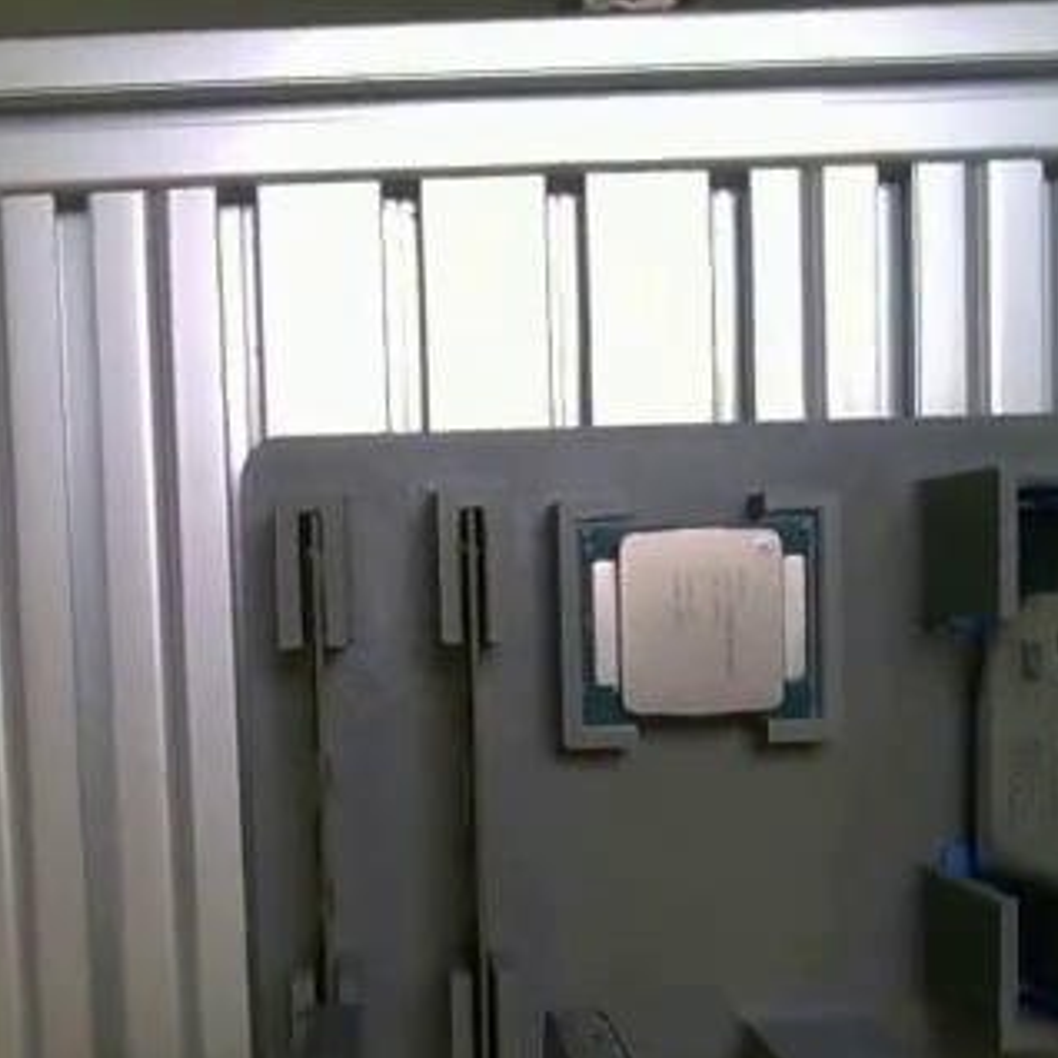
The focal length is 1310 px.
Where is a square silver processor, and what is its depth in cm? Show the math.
Pixel: (700, 590)
Opposite edges: (697, 529), (705, 712)
Size in pixels = √((705 - 697)² + (712 - 529)²) = 183 px
True size ≈ 4.2 cm
Distance from the camera = focal length · true size / size in pixels = 1310 · 4.2 / 183 = 30.1 cm
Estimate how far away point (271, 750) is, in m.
0.318
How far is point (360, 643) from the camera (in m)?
0.313
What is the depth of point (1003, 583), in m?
0.273
